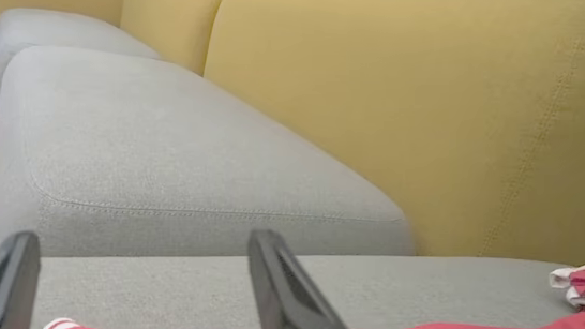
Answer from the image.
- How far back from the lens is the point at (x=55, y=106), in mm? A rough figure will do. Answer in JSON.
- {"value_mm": 797}
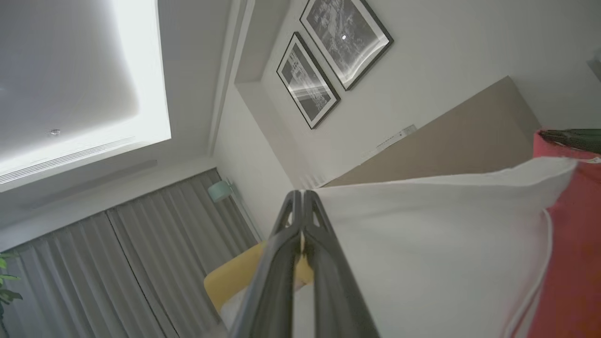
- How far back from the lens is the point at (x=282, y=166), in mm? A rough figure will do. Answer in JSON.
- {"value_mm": 2026}
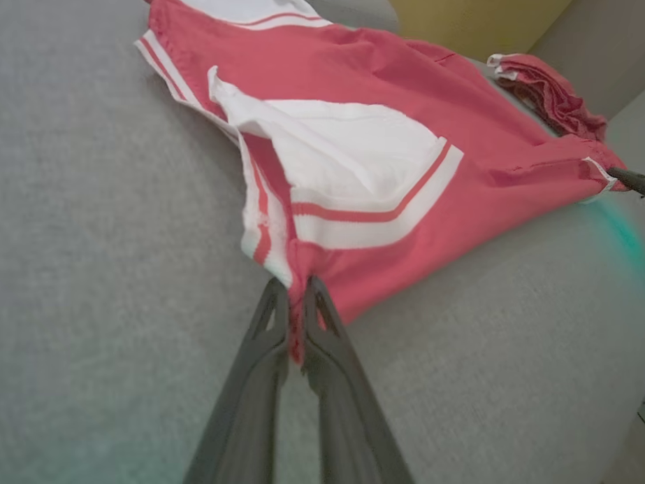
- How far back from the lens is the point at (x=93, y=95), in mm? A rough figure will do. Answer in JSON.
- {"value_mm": 156}
